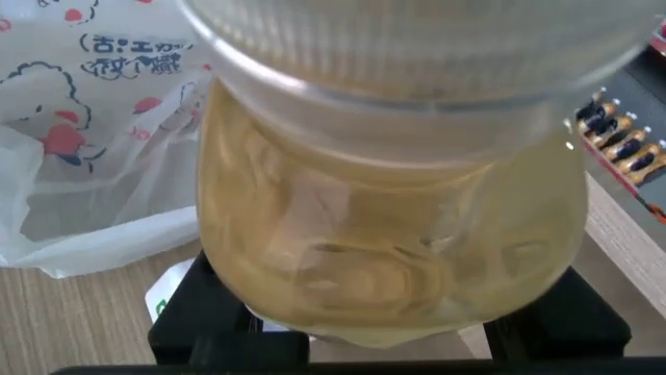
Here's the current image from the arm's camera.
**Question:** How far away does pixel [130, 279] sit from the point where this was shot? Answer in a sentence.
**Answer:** The distance between the camera and pixel [130, 279] comes out to 27 centimetres.

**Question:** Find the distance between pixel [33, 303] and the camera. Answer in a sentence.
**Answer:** Seen from the camera, pixel [33, 303] lies at a depth of 23 centimetres.

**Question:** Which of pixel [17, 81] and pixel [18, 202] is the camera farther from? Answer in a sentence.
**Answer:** When pixel [17, 81] and pixel [18, 202] are compared by camera distance, the farther is pixel [17, 81].

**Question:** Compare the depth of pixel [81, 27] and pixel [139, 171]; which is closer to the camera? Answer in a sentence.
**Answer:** Between pixel [139, 171] and pixel [81, 27], the nearer to the camera turns out to be pixel [81, 27].

